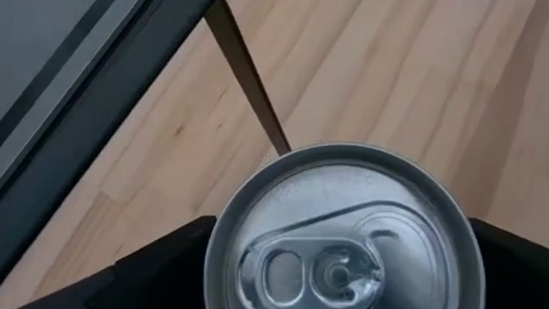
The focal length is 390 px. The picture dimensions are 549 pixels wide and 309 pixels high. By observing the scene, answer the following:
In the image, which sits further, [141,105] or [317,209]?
[141,105]

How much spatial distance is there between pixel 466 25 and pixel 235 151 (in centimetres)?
18.8

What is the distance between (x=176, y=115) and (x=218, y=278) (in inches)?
9.00

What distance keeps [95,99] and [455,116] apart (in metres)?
0.229

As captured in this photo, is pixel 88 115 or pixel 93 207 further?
pixel 93 207

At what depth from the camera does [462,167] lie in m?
0.239

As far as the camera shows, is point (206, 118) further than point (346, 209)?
Yes

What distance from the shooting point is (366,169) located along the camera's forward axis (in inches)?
3.30

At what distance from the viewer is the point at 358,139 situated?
0.848 feet

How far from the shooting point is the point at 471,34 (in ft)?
0.886

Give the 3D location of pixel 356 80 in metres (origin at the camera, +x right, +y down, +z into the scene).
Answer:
(0.059, -0.052, 0.275)

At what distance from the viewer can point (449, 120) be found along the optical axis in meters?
0.251

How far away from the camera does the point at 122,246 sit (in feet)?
0.865

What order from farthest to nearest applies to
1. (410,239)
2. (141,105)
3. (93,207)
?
(141,105) → (93,207) → (410,239)

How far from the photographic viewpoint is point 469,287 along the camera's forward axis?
0.073 metres

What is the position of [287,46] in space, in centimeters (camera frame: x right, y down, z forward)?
(1.1, -8.1, 29.6)

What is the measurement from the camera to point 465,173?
23.7 cm

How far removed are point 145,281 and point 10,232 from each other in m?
0.032

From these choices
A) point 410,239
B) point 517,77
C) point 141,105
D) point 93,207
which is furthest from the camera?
point 141,105

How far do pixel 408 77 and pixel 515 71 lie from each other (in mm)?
72

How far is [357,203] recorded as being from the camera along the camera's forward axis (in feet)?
0.264

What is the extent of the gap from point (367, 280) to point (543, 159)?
0.219m

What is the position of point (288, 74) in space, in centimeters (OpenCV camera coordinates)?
(1.1, -5.8, 28.7)
